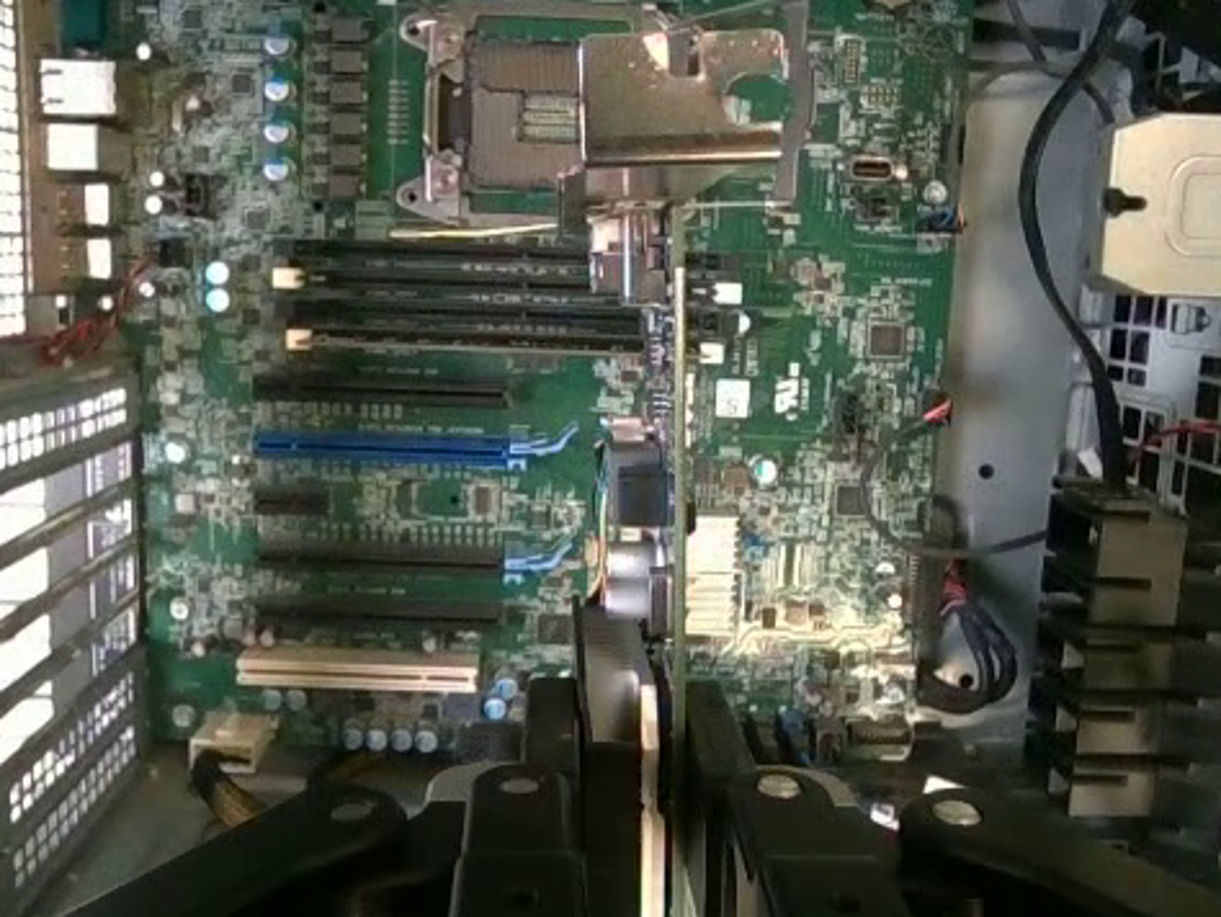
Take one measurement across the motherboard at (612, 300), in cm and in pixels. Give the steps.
Physical size ~ 28.4 cm
Opposite edges: (117, 283), (946, 313)
Apparent size = sqrt((946 - 117)**2 + (313 - 283)**2) = 830 px
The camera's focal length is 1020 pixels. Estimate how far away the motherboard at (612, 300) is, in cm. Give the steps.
Depth = focal length * physical size / apparent size = 1020 * 28.4 / 830 = 34.9 cm
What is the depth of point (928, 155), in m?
0.343
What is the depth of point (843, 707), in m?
0.372
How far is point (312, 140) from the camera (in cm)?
34.5
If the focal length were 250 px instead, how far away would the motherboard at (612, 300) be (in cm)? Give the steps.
Depth = focal length * physical size / apparent size = 250 * 28.4 / 830 = 8.6 cm
